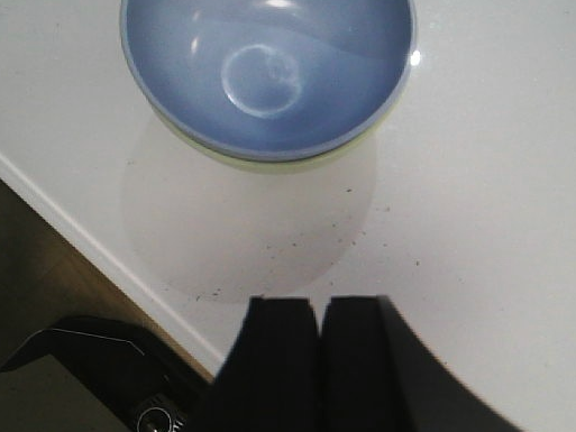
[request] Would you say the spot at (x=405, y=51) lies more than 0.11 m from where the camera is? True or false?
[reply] True
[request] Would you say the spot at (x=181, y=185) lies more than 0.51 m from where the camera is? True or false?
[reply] False
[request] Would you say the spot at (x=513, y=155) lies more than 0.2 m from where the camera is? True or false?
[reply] True
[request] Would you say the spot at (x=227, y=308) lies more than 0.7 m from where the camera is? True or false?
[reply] False
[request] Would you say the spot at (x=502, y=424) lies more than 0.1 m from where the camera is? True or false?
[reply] False
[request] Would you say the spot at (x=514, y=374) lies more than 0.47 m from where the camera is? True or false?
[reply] False
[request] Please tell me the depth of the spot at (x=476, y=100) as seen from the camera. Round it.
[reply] 0.32 m
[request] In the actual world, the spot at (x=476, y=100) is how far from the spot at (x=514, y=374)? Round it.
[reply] 0.15 m
